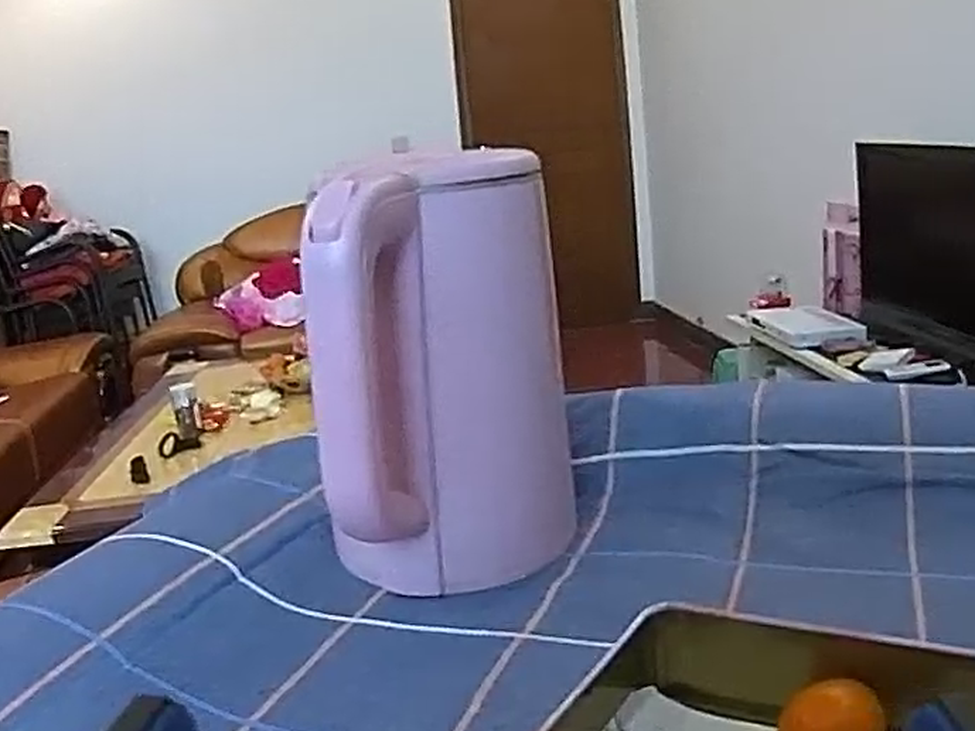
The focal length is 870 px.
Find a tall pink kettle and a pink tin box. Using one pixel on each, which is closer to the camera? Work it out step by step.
Tall pink kettle: at (426, 253), depth ≈ 38.2 cm
Pink tin box: at (694, 687), depth ≈ 32.6 cm
Depths: 32.6 < 38.2
Answer: pink tin box
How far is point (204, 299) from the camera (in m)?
3.644
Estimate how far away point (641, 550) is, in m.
0.461
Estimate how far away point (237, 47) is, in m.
3.736
